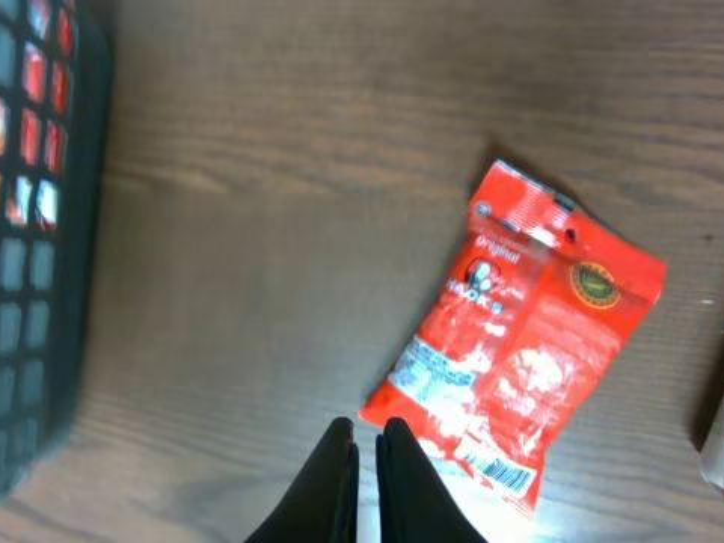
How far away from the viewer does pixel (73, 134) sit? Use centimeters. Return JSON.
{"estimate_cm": 31.2}
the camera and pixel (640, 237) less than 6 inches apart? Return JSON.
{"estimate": false}
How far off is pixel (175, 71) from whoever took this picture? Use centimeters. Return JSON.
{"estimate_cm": 33.9}
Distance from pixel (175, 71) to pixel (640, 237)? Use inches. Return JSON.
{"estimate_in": 12.5}
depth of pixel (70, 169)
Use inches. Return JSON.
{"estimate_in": 12.3}
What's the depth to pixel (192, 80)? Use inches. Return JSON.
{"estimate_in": 13.2}
